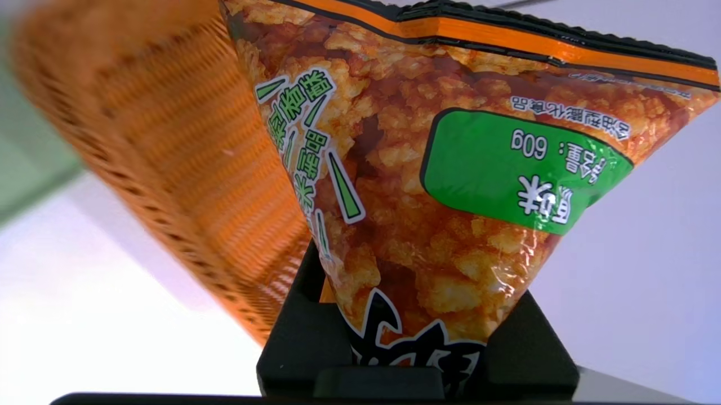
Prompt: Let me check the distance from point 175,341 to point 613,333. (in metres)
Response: 0.708 metres

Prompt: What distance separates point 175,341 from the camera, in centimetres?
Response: 32.1 centimetres

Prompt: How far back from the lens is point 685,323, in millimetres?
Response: 643 millimetres

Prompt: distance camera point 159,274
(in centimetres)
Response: 30.4 centimetres

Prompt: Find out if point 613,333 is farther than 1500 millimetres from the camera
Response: no

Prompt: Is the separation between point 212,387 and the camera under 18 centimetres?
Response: no

